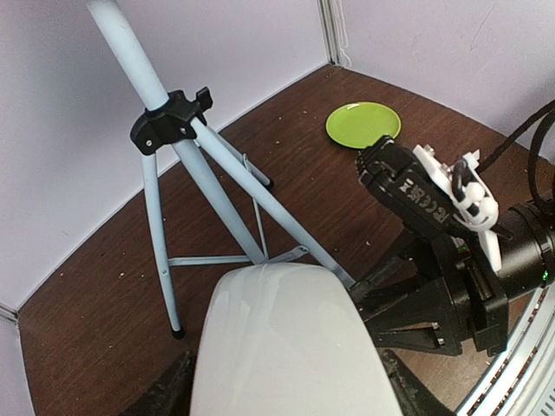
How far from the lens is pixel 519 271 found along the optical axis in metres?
0.131

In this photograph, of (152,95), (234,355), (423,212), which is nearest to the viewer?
(234,355)

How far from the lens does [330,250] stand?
43.0cm

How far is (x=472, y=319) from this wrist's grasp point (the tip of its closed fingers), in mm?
111

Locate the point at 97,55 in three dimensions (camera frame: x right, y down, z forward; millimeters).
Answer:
(-364, -314, 427)

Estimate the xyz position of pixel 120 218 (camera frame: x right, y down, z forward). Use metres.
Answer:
(-0.372, 0.004, 0.590)

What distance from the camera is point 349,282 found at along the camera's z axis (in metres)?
0.319

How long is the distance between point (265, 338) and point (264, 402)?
0.022 m

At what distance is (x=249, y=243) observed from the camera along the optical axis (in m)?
0.359

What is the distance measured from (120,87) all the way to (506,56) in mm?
790

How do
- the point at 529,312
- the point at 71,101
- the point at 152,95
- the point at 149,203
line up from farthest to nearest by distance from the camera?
1. the point at 71,101
2. the point at 529,312
3. the point at 149,203
4. the point at 152,95

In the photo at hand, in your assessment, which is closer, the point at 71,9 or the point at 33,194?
the point at 71,9

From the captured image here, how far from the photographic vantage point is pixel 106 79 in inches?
18.31

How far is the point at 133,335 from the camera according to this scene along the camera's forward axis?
0.416m

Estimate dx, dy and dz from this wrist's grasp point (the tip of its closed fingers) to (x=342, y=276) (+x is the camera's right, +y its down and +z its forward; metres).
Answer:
(0.061, 0.012, 0.219)

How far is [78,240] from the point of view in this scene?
587mm

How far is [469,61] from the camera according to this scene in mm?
491

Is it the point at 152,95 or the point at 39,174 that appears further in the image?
the point at 39,174

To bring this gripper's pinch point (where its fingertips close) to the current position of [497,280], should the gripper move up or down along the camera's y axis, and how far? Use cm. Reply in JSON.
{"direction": "up", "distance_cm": 2.0}

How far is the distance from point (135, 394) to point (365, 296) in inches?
15.33

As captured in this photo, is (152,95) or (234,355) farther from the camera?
(152,95)

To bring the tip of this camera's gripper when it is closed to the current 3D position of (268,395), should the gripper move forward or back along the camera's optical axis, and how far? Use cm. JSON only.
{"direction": "back", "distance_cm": 2.9}

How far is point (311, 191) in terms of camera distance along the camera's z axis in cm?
50.3

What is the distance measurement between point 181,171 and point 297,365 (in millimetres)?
617

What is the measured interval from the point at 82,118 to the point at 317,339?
24.41 inches

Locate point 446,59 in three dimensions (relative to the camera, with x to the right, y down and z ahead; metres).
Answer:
(0.372, -0.364, 0.538)

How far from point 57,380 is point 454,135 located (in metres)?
0.923
